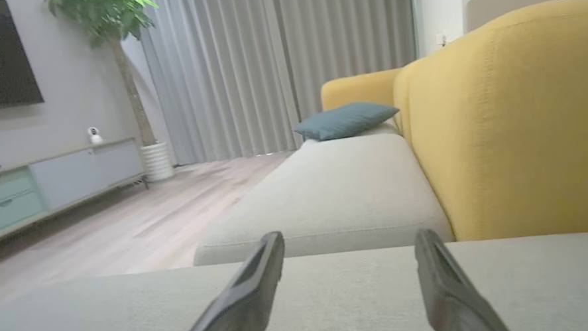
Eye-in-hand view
(1) For point x=428, y=117 and point x=106, y=229, whose distance to the camera is larger? Tell me briefly.
Solution: Probably point x=106, y=229.
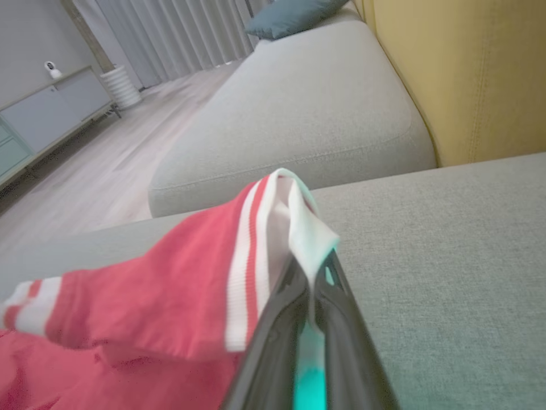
(2) For point x=262, y=58 and point x=314, y=173, whose distance to the camera is larger? Tell me briefly.
Solution: Probably point x=262, y=58.
